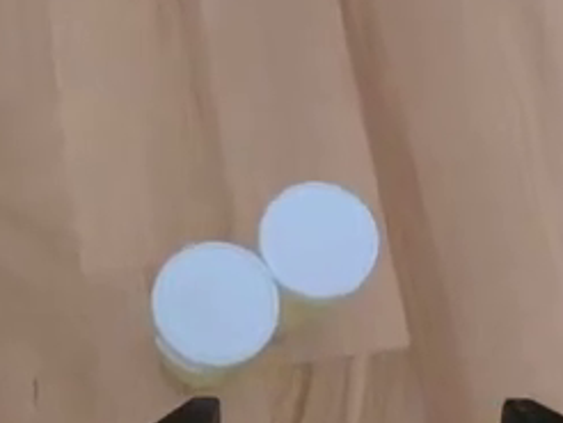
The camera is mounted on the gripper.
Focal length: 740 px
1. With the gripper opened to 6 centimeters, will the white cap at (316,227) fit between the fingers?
yes
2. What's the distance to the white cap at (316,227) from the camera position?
16.1 centimeters
